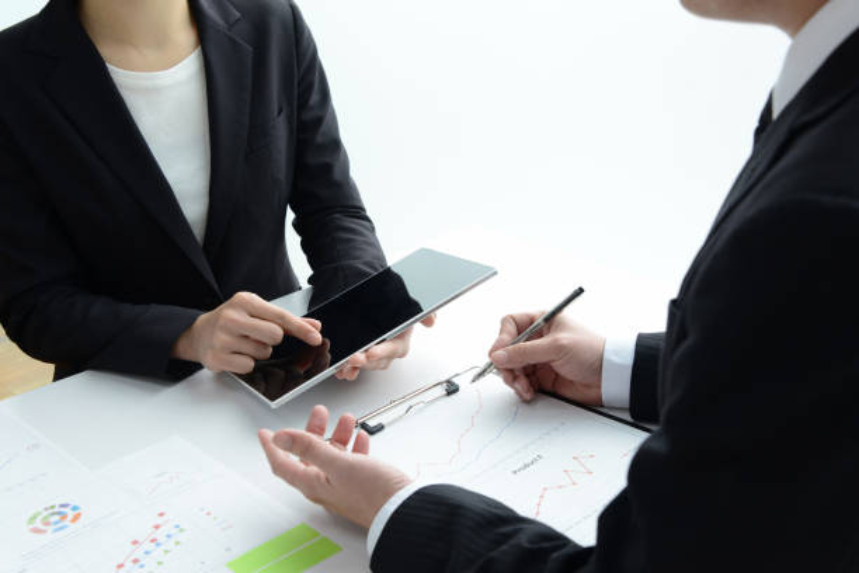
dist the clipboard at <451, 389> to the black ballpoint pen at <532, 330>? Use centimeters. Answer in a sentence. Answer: In the real scene, the clipboard at <451, 389> and the black ballpoint pen at <532, 330> are separated by 9.6 cm, point to point.
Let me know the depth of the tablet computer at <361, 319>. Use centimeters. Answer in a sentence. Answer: The distance between the camera and the tablet computer at <361, 319> comes out to 116.9 cm.
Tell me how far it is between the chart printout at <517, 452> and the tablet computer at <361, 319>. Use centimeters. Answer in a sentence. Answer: The chart printout at <517, 452> and the tablet computer at <361, 319> are 21.5 cm apart.
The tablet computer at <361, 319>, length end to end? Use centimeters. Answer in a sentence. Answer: Taking its longest dimension, the tablet computer at <361, 319> measures about 23.7 cm.
